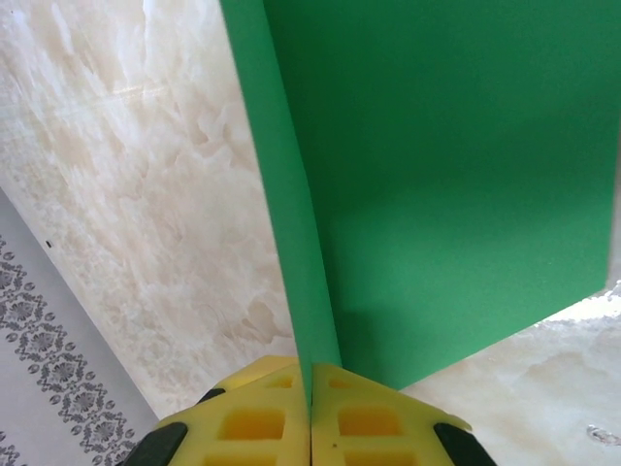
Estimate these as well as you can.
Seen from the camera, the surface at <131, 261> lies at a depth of 325 millimetres.
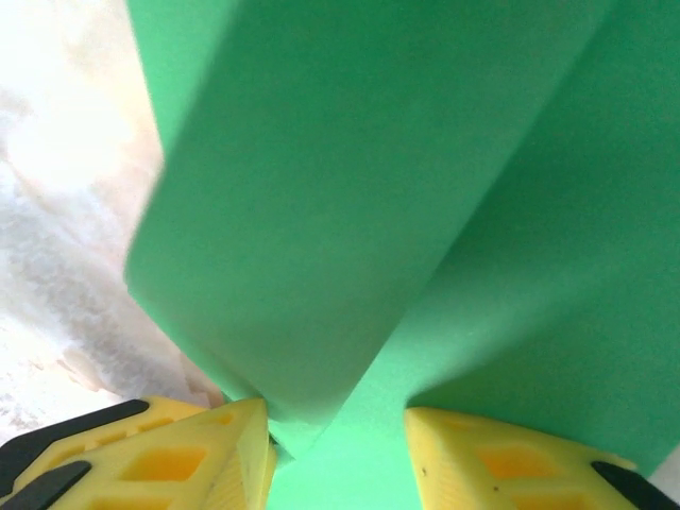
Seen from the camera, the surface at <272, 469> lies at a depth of 113 millimetres.
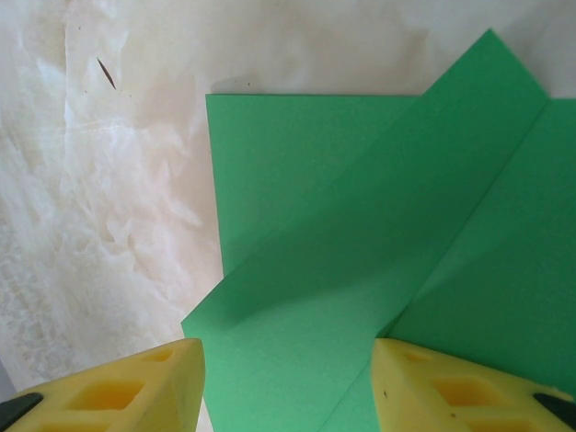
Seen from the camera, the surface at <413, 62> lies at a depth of 68 millimetres.
